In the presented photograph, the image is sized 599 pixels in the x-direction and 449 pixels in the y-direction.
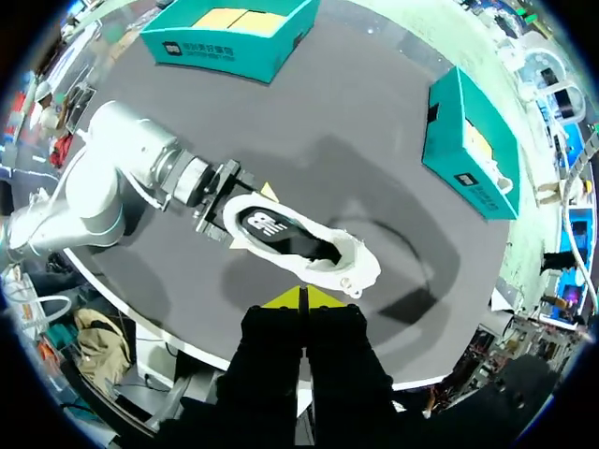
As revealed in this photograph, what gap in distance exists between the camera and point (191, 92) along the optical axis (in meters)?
0.337

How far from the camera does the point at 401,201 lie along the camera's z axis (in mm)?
403

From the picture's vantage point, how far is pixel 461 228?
0.436 metres

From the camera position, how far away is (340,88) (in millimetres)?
386

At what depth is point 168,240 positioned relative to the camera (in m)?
0.333

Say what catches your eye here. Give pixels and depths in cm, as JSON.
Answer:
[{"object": "shoe", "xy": [299, 243], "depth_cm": 36.5}]

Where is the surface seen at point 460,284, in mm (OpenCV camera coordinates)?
(482, 213, 439)

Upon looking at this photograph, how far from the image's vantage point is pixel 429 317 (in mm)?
421

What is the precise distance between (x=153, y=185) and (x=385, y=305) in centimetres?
52.1

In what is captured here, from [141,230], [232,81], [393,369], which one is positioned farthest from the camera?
[393,369]

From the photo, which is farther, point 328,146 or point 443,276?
point 443,276

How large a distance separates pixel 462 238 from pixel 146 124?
2.545 ft

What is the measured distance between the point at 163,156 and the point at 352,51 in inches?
20.53

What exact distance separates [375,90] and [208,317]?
2.136 ft

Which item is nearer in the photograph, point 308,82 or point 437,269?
point 308,82

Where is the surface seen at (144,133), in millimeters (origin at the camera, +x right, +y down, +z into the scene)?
(-245, -127, 213)

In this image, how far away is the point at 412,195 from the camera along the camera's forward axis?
16.04 inches

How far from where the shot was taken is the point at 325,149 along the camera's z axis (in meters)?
0.379
